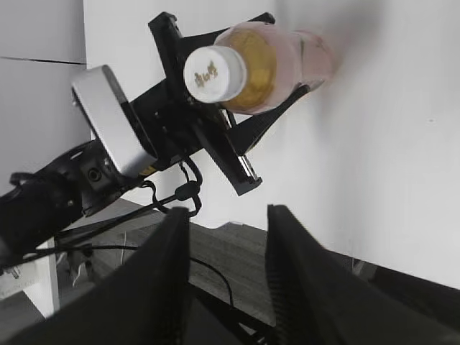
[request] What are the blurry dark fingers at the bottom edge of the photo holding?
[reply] nothing
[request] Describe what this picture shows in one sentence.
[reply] A black robotic gripper with cables reaches around a bottle with a white cap over a pale surface, while the camera's own dark, blurry gripper fingers show at the bottom edge.
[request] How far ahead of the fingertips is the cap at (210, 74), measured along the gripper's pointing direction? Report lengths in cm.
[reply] Roughly 9.9 cm ahead of the tips.
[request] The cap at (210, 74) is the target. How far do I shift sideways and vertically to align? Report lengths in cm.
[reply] Shift it 0.8 cm left and 3.5 cm up.
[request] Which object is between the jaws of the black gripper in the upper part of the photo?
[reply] a bottle
